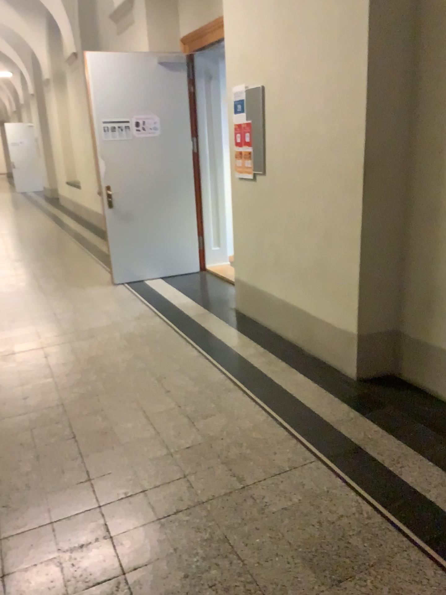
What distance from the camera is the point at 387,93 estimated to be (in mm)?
2668

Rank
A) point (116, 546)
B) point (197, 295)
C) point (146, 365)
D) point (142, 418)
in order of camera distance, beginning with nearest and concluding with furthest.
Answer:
point (116, 546) < point (142, 418) < point (146, 365) < point (197, 295)

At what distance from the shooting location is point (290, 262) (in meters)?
3.61

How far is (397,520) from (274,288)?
214cm

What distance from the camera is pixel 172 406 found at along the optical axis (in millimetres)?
2906

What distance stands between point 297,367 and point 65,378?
155cm

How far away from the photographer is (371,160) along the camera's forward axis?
2762 mm

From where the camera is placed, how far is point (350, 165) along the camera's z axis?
9.28 ft

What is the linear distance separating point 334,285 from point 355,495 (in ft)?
4.56

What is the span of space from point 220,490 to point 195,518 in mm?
195

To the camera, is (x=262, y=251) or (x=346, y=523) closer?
(x=346, y=523)

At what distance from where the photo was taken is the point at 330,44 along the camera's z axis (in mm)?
2836

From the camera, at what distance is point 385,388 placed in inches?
119

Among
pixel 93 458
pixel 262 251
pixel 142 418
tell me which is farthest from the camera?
pixel 262 251

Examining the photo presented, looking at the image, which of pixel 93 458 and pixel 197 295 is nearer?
pixel 93 458

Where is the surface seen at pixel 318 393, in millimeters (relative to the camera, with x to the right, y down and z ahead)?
(577, 611, 2982)

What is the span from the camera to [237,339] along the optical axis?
383cm

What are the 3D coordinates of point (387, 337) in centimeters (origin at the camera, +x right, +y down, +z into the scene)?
(104, 29, 310)

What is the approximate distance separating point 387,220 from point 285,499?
1.64m

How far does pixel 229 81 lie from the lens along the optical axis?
13.0 ft

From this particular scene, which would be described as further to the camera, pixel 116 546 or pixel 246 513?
pixel 246 513

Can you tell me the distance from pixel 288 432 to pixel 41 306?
306 cm

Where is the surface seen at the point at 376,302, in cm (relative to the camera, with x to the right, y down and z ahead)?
(93, 7, 300)
